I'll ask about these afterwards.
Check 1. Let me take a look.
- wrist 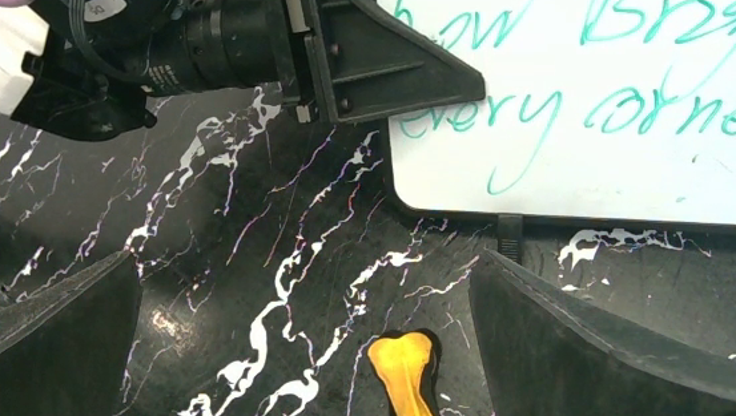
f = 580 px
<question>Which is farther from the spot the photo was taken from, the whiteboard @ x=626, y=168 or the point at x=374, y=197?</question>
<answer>point at x=374, y=197</answer>
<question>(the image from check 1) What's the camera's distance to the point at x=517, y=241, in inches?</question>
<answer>13.7</answer>
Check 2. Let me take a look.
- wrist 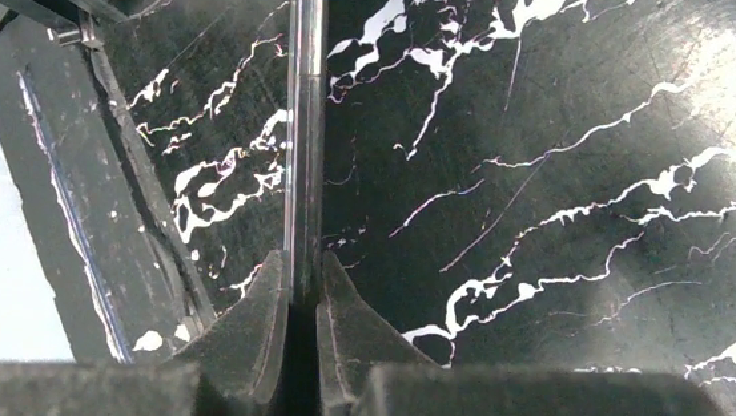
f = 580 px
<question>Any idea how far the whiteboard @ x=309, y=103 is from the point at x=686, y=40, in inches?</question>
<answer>7.2</answer>
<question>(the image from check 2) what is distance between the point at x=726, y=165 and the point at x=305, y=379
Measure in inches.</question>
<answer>7.4</answer>
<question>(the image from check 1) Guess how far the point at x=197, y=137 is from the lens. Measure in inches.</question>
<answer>17.9</answer>
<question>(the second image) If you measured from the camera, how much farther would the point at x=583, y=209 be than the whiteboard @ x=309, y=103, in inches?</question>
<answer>5.7</answer>
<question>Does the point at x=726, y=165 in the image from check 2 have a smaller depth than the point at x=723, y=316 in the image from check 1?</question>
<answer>yep</answer>
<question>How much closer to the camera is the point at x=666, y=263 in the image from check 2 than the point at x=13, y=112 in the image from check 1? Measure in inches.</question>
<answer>4.0</answer>
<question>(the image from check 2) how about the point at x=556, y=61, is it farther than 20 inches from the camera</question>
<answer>nope</answer>
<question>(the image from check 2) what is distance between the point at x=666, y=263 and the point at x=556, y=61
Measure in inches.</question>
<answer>3.5</answer>
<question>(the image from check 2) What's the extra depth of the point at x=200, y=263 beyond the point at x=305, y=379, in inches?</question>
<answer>9.6</answer>
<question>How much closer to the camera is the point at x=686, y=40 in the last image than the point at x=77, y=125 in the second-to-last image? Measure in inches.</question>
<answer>5.1</answer>
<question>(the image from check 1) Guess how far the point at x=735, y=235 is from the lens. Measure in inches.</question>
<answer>12.7</answer>
